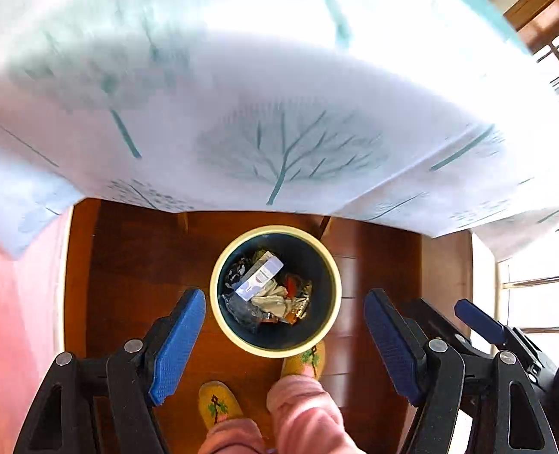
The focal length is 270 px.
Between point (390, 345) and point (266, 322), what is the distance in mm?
542

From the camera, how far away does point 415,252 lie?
31.73 inches

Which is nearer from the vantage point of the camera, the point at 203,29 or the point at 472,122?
the point at 203,29

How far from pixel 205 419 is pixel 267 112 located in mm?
734

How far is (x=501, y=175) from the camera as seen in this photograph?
14.5 cm

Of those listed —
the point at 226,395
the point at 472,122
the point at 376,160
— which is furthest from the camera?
the point at 226,395

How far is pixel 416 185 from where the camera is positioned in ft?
0.581

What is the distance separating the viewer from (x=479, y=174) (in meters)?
0.149

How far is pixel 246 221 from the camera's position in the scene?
0.754 metres

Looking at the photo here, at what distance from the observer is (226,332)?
17.09 inches

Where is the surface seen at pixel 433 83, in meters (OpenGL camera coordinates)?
(0.064, 0.060, -0.085)

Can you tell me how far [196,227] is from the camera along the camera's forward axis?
0.716 m

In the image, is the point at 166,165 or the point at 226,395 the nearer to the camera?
the point at 166,165

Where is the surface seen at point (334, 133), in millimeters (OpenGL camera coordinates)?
(27, 46, -123)

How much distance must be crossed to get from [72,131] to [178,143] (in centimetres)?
6.7

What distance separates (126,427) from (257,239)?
47.4 cm

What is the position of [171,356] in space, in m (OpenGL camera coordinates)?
(-0.038, -0.045, -0.079)

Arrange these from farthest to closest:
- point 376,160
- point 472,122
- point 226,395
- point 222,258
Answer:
1. point 226,395
2. point 222,258
3. point 376,160
4. point 472,122

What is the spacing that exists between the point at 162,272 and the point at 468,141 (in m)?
0.716

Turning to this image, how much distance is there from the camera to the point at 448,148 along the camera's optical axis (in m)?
0.125

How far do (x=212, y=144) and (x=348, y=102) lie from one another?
73 mm

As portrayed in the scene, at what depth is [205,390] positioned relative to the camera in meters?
0.593

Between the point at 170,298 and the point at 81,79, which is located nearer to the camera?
the point at 81,79
